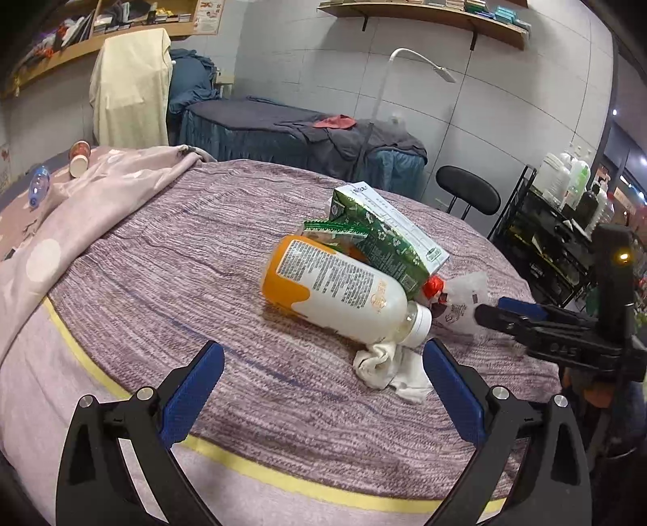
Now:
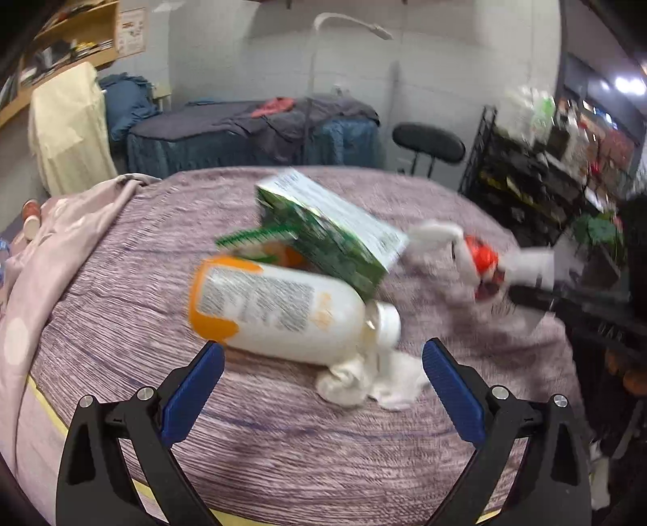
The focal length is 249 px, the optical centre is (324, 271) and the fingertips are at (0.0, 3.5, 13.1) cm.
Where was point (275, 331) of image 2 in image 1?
[339, 303]
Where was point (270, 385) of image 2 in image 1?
[316, 351]
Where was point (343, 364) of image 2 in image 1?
[382, 344]
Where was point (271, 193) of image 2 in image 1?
[346, 196]
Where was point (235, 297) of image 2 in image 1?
[313, 269]
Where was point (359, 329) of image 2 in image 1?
[401, 319]
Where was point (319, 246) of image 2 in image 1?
[378, 246]
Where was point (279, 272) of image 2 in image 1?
[347, 258]
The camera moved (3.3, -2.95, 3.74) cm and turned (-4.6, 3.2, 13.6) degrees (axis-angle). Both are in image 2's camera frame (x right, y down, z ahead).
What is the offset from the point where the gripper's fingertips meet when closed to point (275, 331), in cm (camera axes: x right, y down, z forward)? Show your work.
Match in image 1: (339, 303)
Lens distortion: small
Without the rotation = (339, 303) rotated by (4.6, -3.2, -13.6) degrees = (330, 280)
Parallax in x = 330 - 275 = 55 px
Pixels from centre = 330 - 324 = 6 px
Depth = (focal length * move right - pixels from centre * move ahead) / parallax = (249 * 3.3 - 6 * 3.74) / 55 = (821.7 - 22.44) / 55 = 799.26 / 55 = 14.5 cm
Right of the camera ≈ -3.0 cm
Down from the camera ≈ 3.6 cm
Offset = (right, down, depth) - fingertips = (-3.0, 3.6, 14.5) - (0.0, 3.5, 13.1) = (-3.0, 0.1, 1.4) cm
Between the fingers? maybe
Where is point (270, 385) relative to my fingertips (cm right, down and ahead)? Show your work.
Match in image 1: (316, 351)
Lens distortion: too large to triangulate
Depth ≈ 15.7 cm
Right of the camera ≈ -3.8 cm
Down from the camera ≈ 7.9 cm
Offset = (right, down, depth) - fingertips = (-3.8, 7.9, 15.7) - (0.0, 3.5, 13.1) = (-3.8, 4.4, 2.6) cm
Between the fingers? no
